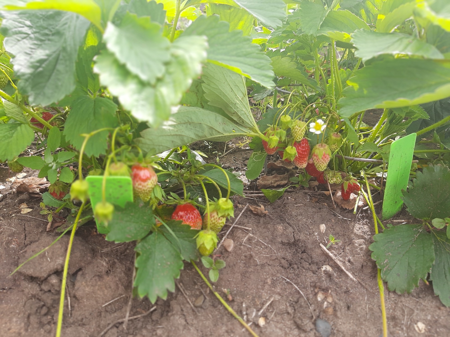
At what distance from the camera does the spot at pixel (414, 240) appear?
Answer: 17.0 in or so.
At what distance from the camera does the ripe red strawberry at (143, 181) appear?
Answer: 14.0 in or so.
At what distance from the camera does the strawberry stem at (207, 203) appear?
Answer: 15.3 in or so.
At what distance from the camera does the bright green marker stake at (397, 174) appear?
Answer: 18.1 in or so.
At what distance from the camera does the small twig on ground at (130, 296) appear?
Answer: 15.5 in or so.
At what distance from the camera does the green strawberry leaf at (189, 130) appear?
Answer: 16.5 in or so.
